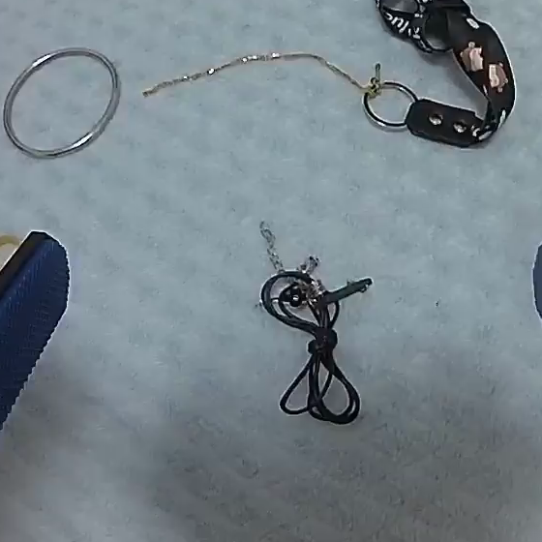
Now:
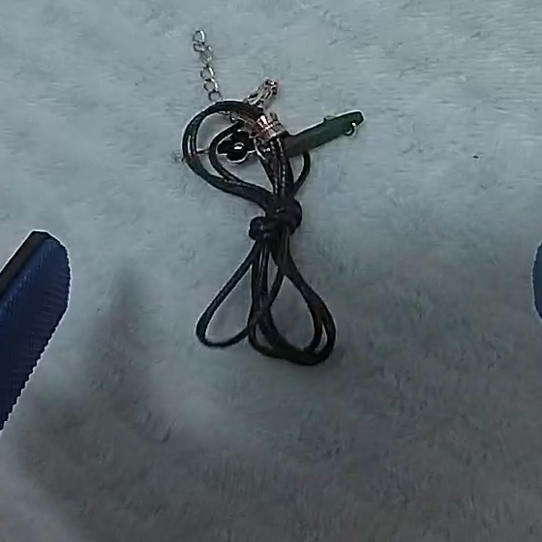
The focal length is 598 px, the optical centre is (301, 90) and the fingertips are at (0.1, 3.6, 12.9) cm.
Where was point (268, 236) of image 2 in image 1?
[319, 351]
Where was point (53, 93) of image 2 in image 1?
[165, 261]
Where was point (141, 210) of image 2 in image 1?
[235, 338]
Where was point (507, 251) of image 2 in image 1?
[456, 359]
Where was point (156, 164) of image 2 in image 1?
[243, 309]
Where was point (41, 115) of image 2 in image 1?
[157, 276]
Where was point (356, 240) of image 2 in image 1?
[369, 354]
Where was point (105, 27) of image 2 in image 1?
[197, 216]
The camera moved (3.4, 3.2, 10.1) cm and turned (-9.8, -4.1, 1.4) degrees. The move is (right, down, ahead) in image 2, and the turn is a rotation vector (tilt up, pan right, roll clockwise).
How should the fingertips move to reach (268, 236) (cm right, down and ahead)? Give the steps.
Same point in image 1: (319, 351)
Lens distortion: large, but it mostly cancels out here
With the camera's turn undone = (319, 351) rotated by (9.8, 4.1, -1.4) degrees = (365, 237)
Disparity in x = 365 - 268 = 97 px
Pixels from centre = 365 - 301 = 64 px
Depth = (focal length * move right - pixels from centre * move ahead) / disparity = (598 * 3.4 - 64 * 10.1) / 97 = (2033.2 - 646.4) / 97 = 1386.8 / 97 = 14.3 cm
Right of the camera = (x - centre x) * depth / focal length = (268 - 301) * 14.3 / 598 = -0.8 cm
Down from the camera = (y - centre y) * depth / focal length = (236 - 90) * 14.3 / 598 = 3.5 cm
Offset = (right, down, depth) - fingertips = (-0.8, 3.5, 14.3) - (0.1, 3.6, 12.9) = (-0.9, -0.1, 1.4) cm
Between the fingers? maybe
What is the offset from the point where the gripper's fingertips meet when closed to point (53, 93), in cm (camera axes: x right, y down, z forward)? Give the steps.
Same point in image 1: (165, 261)
Lens distortion: large, but it mostly cancels out here
With the camera's turn undone = (165, 261) rotated by (9.8, 4.1, -1.4) degrees = (216, 156)
Disparity in x = 216 - 53 = 163 px
Pixels from centre = 216 - 301 = -85 px
Depth = (focal length * move right - pixels from centre * move ahead) / disparity = (598 * 3.4 - (-85) * 10.1) / 163 = (2033.2 - (-858.5)) / 163 = 2891.7 / 163 = 17.7 cm
Right of the camera ~ -7.8 cm
Down from the camera ~ 0.1 cm
Offset = (right, down, depth) - fingertips = (-7.8, 0.1, 17.7) - (0.1, 3.6, 12.9) = (-7.9, -3.5, 4.8) cm
Between the fingers? no
